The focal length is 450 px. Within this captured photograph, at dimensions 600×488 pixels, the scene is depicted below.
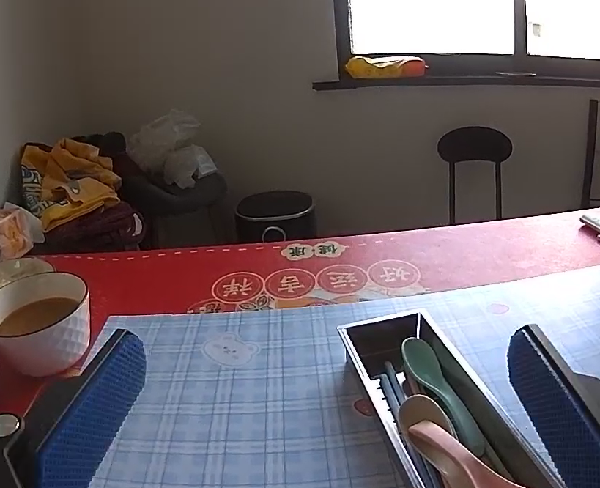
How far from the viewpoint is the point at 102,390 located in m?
0.092

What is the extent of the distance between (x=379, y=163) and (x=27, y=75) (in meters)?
1.098

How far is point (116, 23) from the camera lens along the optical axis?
1.232 meters

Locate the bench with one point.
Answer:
(253, 446)

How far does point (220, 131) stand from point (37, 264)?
84.9cm

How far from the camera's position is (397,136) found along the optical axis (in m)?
1.400

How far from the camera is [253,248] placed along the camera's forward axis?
745 millimetres

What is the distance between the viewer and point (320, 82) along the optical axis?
1.319 m

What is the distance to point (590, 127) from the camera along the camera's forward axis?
140.3 cm

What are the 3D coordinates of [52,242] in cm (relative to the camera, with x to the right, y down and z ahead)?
(-50.3, 0.8, 81.9)

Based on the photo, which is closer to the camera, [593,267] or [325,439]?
[325,439]

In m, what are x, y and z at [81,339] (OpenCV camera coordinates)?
(-0.250, 0.114, 0.469)

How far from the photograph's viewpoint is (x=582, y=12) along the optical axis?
1.377 m

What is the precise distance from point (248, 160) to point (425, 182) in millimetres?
587

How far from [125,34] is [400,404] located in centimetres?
134.2

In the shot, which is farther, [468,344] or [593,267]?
[593,267]

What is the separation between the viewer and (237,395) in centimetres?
42.9

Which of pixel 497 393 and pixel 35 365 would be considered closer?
pixel 497 393
